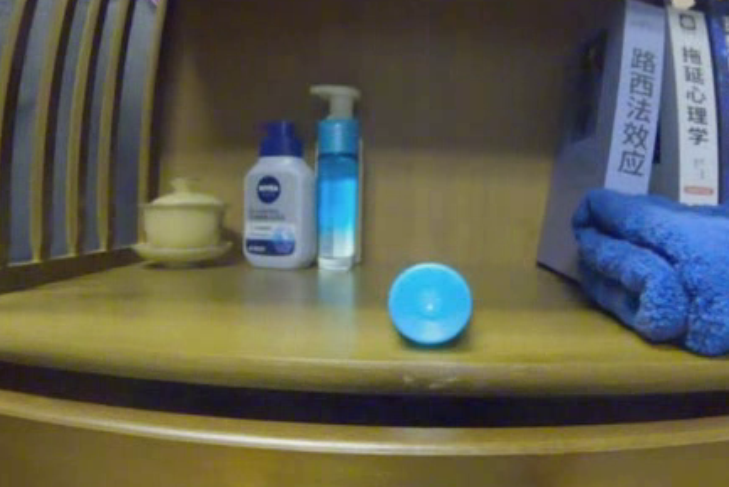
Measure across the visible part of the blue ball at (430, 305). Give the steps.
Physical size: about 3.2 cm
Edges: (388, 305), (473, 305)
Size in the image = 473 - 388 = 85 px
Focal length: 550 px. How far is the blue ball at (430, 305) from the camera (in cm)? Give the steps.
Distance = focal length * physical size / size in the image = 550 * 3.2 / 85 = 20.7 cm
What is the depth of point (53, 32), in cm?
28.7
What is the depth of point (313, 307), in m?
0.288
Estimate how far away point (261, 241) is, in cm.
44.9
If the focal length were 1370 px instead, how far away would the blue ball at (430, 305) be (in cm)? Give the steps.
Distance = focal length * physical size / size in the image = 1370 * 3.2 / 85 = 51.6 cm
